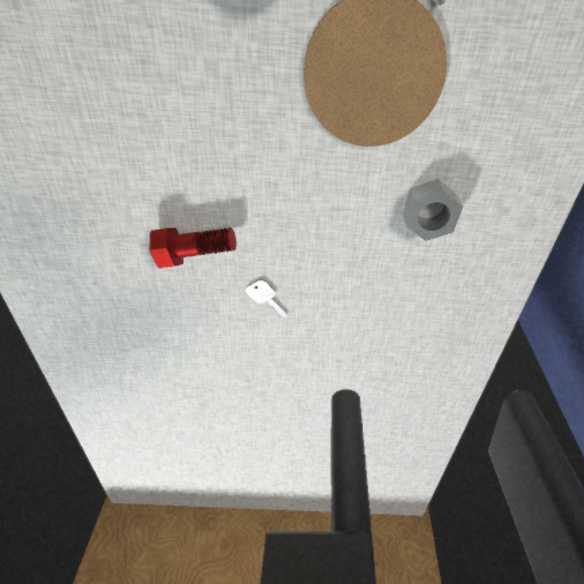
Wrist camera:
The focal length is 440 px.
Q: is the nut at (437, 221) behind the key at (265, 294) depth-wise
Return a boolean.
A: false
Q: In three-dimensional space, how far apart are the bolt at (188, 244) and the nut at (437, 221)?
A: approx 201 millimetres
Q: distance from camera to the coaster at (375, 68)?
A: Its depth is about 292 millimetres.
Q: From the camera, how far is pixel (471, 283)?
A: 400 millimetres or so.
